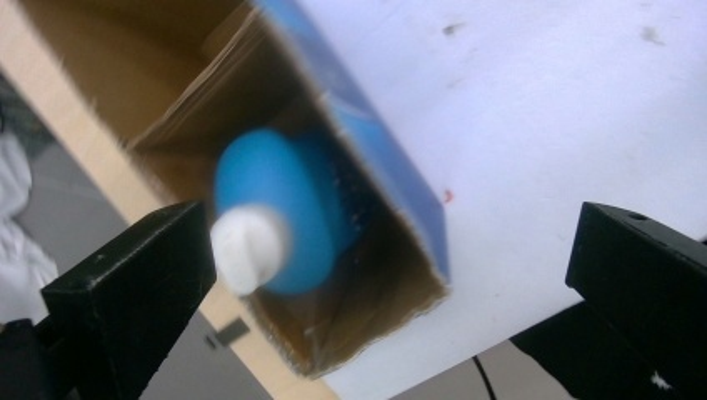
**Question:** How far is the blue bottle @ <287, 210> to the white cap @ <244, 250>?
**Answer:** 3.0 cm

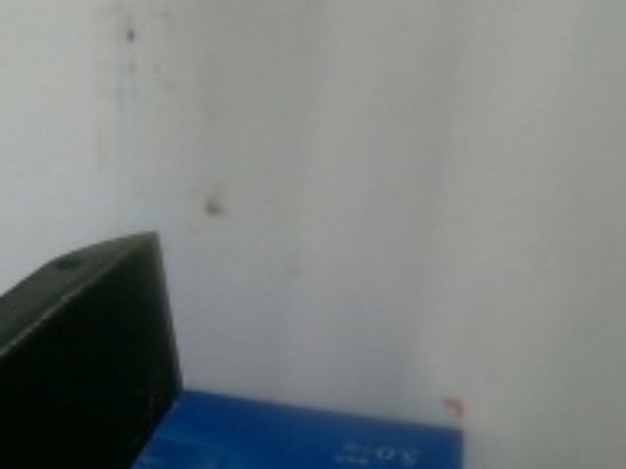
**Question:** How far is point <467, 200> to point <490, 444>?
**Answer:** 11.4 cm

